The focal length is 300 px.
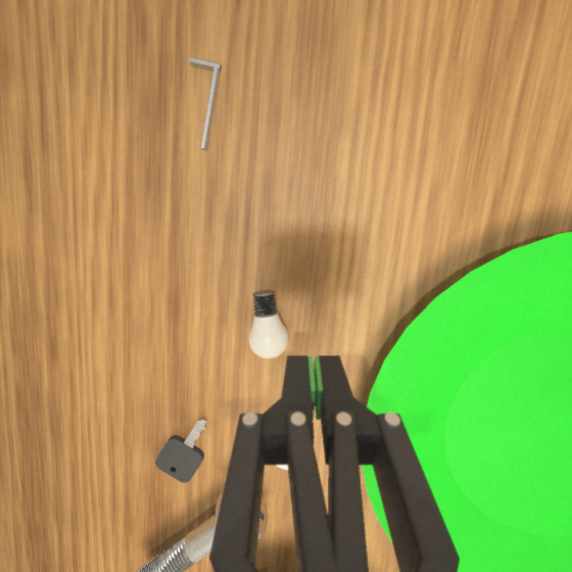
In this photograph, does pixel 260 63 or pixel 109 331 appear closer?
pixel 260 63

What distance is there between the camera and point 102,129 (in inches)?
6.31

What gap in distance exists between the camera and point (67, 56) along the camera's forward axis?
0.155 m

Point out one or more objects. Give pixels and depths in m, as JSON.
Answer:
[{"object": "bolt", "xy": [194, 544], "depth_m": 0.178}, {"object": "hex key", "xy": [211, 95], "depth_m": 0.150}, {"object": "bulb", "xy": [267, 327], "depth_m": 0.153}]

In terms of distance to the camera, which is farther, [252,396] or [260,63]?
[252,396]

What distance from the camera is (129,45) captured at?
15.2 cm

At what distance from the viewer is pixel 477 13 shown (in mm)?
137

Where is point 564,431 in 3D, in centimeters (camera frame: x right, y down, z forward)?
(15.1, 7.9, 16.4)

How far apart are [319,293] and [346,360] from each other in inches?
1.63

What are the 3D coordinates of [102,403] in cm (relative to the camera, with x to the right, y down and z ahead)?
(-11.6, 7.4, 19.1)

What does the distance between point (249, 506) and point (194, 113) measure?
16.8 cm

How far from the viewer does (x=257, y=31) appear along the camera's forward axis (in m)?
0.146

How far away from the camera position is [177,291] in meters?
0.173

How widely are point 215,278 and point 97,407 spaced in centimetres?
11.5

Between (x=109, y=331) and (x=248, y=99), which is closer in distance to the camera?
(x=248, y=99)

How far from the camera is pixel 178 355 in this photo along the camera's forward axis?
0.592 ft

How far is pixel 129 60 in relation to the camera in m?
0.153

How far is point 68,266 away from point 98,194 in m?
0.046
